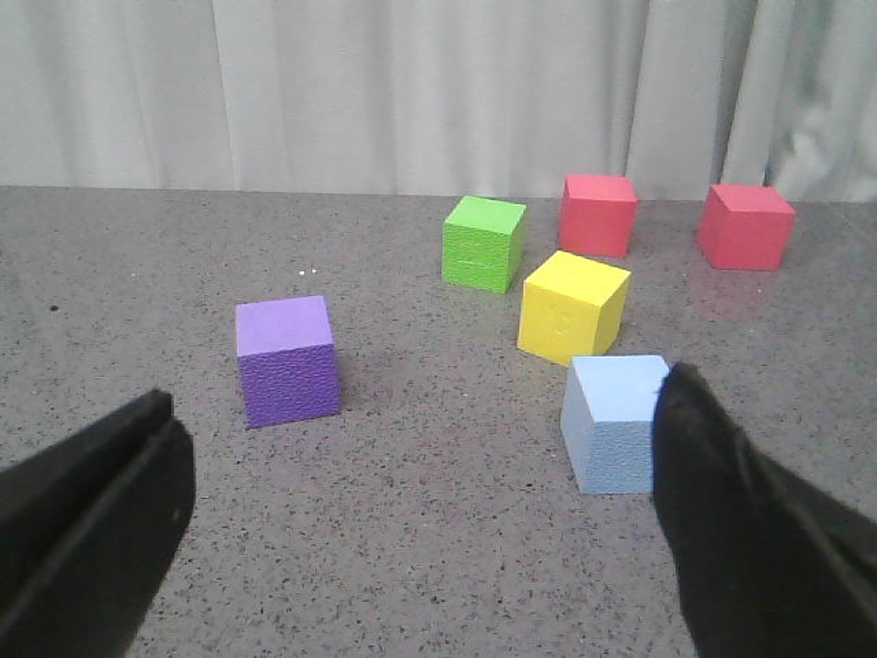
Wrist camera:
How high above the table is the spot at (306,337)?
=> The spot at (306,337) is 6.0 centimetres above the table.
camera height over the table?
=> The camera is 31.3 centimetres above the table.
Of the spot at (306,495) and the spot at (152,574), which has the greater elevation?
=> The one that's higher is the spot at (152,574).
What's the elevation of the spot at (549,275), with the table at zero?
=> The spot at (549,275) is 6.2 centimetres above the table.
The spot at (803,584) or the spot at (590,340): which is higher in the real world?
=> The one that's higher is the spot at (803,584).
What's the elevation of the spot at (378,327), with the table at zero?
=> Relative to the table, the height of the spot at (378,327) is 0.0 centimetres.
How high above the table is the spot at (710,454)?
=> Measured up from the table, the spot at (710,454) is at 25.1 centimetres.
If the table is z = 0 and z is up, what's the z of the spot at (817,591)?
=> Measured up from the table, the spot at (817,591) is at 25.3 centimetres.
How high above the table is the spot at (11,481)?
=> Measured up from the table, the spot at (11,481) is at 25.9 centimetres.
